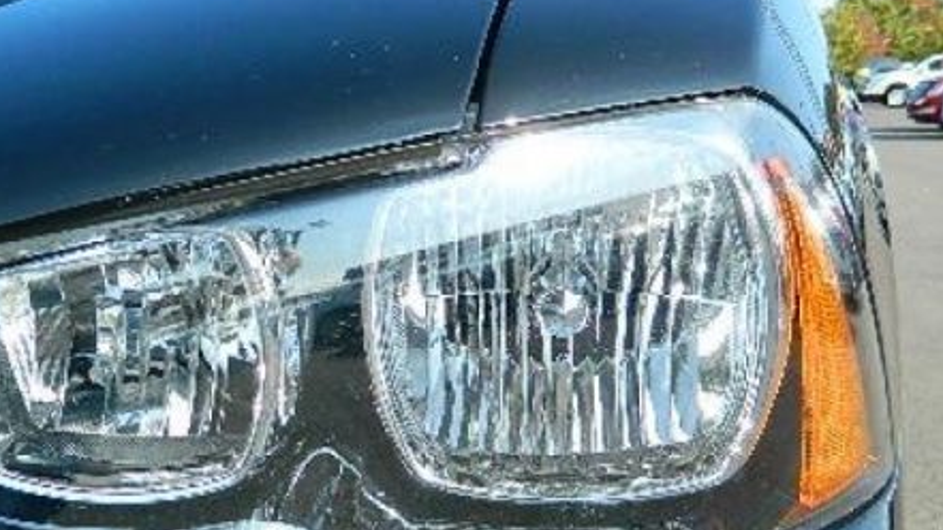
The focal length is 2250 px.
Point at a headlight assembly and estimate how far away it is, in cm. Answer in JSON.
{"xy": [287, 422], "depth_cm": 92.9}
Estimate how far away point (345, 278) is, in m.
0.927
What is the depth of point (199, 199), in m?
0.928
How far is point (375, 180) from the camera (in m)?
0.935
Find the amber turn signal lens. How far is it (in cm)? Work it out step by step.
Pixel: (824, 355)
Edge pixels: (785, 163), (841, 488)
Size in the image = √((841 - 785)² + (488 - 163)²) = 330 px
True size ≈ 14.3 cm
Depth = focal length · true size / size in the image = 2250 · 14.3 / 330 = 97.5 cm
